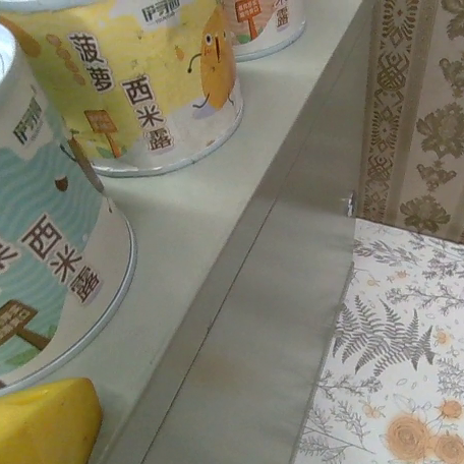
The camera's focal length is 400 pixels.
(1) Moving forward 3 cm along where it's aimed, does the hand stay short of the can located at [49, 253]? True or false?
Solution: False.
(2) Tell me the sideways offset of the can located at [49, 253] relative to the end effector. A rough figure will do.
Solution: Left: 2 in.
